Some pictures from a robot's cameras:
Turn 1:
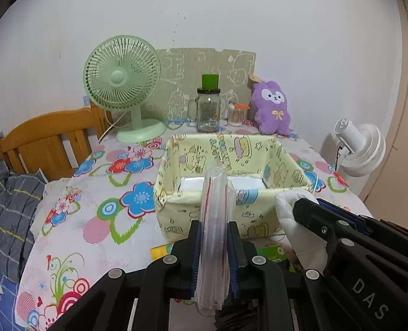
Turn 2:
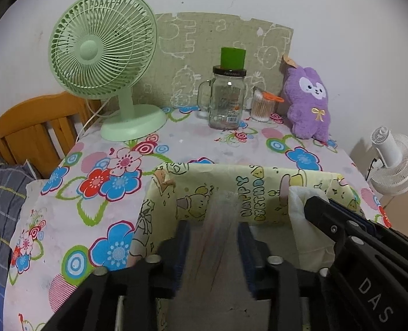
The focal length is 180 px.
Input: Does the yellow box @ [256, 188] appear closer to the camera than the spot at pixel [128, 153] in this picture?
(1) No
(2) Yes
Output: (2) Yes
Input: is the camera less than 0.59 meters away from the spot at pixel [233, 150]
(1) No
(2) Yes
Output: (2) Yes
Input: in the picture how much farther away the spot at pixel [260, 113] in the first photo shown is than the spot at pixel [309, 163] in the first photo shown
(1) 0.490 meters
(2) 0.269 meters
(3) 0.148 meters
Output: (3) 0.148 meters
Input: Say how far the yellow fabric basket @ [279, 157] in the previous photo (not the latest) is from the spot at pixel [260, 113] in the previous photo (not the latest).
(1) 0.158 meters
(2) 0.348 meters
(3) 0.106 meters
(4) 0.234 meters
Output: (2) 0.348 meters
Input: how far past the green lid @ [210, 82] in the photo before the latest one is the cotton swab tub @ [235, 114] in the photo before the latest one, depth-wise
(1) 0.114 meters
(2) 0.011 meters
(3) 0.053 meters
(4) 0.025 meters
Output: (1) 0.114 meters
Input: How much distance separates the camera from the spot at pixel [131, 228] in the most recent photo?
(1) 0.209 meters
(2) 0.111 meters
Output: (1) 0.209 meters
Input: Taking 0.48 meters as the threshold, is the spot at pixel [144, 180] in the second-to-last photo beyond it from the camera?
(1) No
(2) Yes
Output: (1) No
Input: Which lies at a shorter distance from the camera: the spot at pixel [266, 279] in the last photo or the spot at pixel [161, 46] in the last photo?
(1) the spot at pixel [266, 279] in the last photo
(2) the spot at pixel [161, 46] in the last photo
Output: (1) the spot at pixel [266, 279] in the last photo
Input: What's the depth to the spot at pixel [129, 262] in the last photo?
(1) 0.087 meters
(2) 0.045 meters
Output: (1) 0.087 meters
